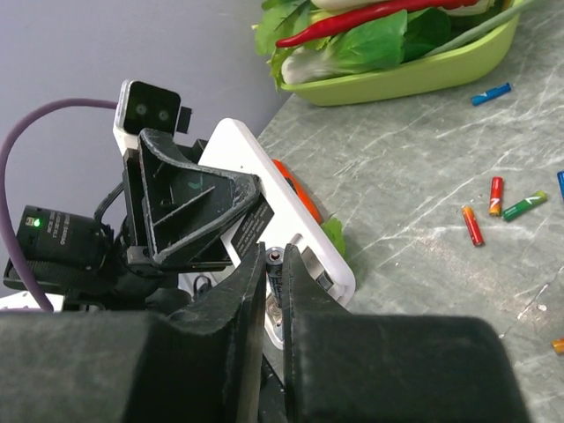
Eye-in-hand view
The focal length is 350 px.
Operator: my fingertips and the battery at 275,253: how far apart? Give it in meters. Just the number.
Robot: 0.005
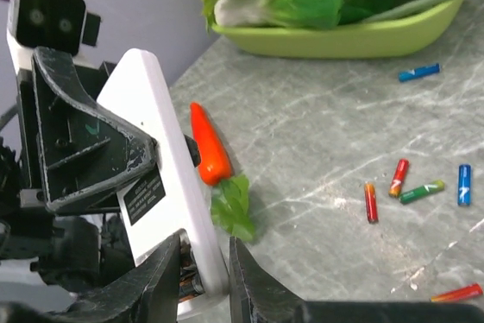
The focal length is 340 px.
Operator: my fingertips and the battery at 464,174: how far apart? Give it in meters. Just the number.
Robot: 0.328
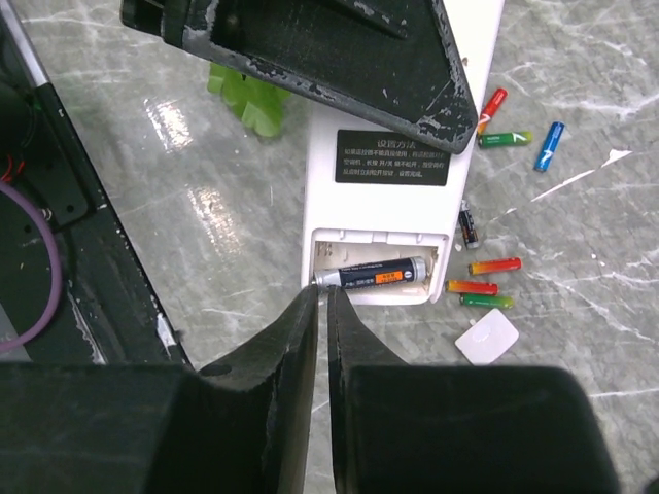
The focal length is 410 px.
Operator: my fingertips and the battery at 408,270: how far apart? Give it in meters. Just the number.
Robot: 0.033
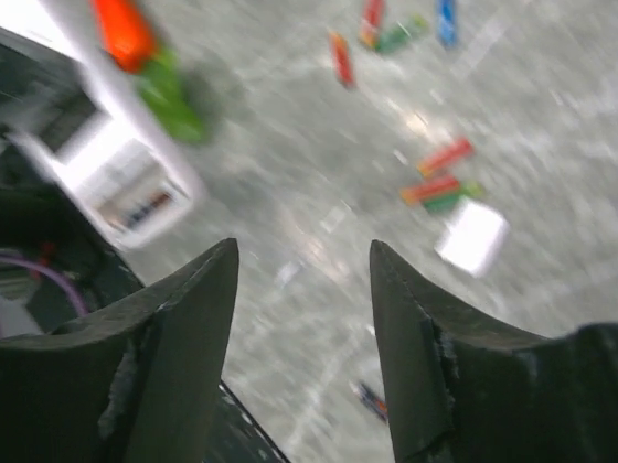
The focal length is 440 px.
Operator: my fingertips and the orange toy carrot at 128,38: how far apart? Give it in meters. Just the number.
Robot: 0.355
